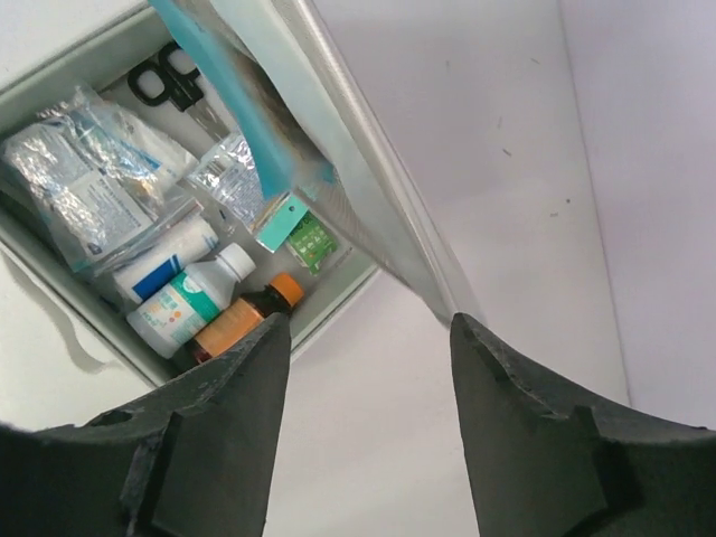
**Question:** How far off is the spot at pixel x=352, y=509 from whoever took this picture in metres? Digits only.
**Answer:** 0.472

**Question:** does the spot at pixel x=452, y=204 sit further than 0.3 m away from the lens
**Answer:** Yes

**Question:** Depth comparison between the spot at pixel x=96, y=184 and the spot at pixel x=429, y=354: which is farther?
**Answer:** spot at pixel x=429, y=354

